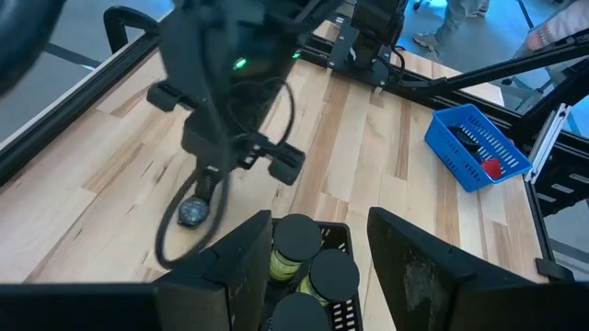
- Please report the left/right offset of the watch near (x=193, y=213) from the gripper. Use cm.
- Left by 13.2 cm
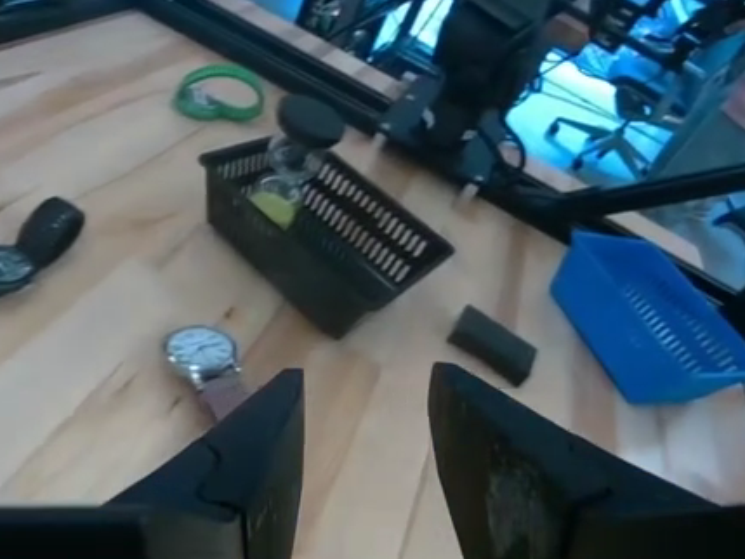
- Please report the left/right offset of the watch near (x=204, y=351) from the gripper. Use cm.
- Left by 7.4 cm
